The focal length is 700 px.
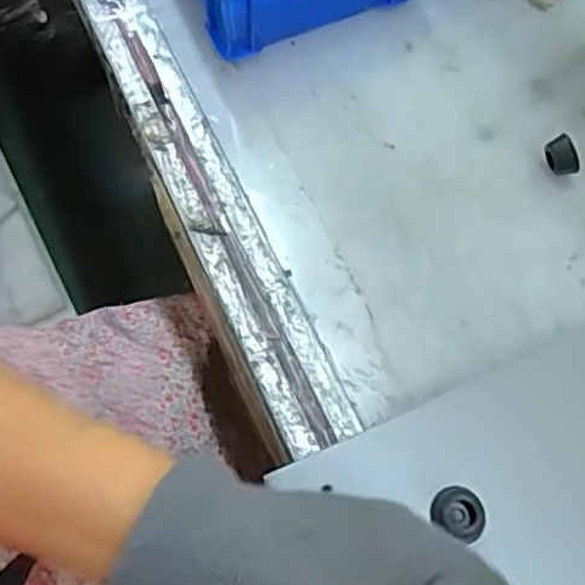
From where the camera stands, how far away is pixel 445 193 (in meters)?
0.416

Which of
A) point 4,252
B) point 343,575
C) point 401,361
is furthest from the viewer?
point 4,252

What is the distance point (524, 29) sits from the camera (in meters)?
0.462

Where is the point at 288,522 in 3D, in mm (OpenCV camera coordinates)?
(-1, 75, 238)

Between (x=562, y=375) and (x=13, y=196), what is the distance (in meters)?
0.921

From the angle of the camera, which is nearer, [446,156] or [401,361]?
[401,361]

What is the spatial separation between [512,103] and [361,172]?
11.1 cm

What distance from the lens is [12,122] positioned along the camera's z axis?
1.280 m

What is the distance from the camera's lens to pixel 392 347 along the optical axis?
385 millimetres

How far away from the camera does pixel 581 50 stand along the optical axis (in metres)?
0.456

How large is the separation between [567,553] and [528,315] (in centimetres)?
11.8

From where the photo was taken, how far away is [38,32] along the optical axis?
4.069 ft

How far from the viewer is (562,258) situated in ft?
1.323

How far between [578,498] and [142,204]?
1202 millimetres

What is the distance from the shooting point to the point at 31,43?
4.033 ft

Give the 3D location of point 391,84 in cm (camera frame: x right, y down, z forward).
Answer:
(6.3, -13.4, 44.2)

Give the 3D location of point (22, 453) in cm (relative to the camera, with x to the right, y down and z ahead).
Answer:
(-10.0, 5.8, 26.4)

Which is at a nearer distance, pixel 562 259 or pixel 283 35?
pixel 562 259

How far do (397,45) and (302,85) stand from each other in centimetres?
7.3

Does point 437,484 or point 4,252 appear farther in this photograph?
point 4,252

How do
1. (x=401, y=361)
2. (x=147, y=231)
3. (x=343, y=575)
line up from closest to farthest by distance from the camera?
(x=343, y=575) → (x=401, y=361) → (x=147, y=231)

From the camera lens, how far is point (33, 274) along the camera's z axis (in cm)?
104.6

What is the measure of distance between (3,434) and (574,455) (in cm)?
26.0
